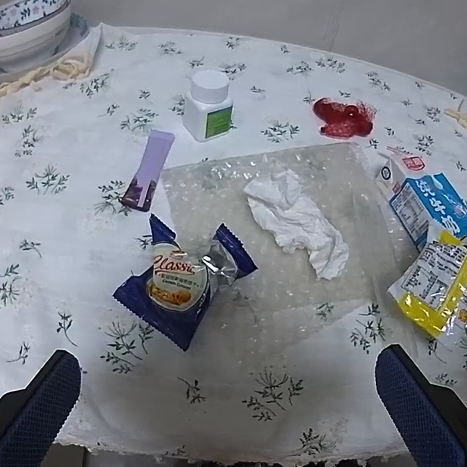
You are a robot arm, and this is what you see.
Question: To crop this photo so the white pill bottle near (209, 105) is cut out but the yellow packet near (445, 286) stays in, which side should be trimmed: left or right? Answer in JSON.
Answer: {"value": "left"}

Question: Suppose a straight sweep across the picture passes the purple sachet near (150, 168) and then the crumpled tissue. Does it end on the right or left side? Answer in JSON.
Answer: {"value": "right"}

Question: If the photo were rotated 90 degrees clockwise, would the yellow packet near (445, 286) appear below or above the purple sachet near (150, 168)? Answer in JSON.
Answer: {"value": "below"}

